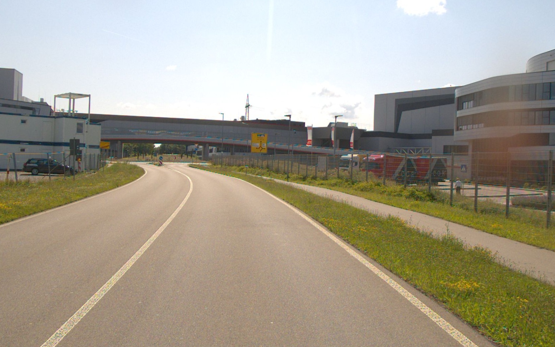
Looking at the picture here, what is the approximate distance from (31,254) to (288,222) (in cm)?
641

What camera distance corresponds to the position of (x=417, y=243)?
10.8m

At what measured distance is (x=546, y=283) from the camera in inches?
317

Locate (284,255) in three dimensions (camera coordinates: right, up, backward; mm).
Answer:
(109, -1265, -9426)

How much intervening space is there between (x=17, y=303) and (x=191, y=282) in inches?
79.8

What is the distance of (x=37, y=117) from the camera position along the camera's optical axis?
59.8 meters

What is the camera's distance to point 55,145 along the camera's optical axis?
6104cm

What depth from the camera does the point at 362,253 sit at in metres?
9.69

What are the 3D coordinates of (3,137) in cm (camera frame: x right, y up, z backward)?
(-2779, 344, -5766)

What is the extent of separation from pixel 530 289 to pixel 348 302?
2.33 metres

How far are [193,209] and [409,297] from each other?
11640 mm

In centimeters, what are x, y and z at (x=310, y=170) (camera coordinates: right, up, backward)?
(252, 25, -4481)

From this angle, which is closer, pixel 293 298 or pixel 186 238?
pixel 293 298

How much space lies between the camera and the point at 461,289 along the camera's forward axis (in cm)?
687

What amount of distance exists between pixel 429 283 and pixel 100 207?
12.8m

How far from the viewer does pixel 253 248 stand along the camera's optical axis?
998cm

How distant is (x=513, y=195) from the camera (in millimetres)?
18278

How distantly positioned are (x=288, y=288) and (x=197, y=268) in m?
1.74

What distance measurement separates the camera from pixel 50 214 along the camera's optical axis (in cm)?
1558

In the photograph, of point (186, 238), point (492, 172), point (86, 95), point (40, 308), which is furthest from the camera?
point (86, 95)

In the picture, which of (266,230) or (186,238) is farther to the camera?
(266,230)

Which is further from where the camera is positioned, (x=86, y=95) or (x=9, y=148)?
(x=86, y=95)

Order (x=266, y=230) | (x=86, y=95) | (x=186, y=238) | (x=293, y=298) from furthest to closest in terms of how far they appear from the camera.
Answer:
(x=86, y=95) → (x=266, y=230) → (x=186, y=238) → (x=293, y=298)
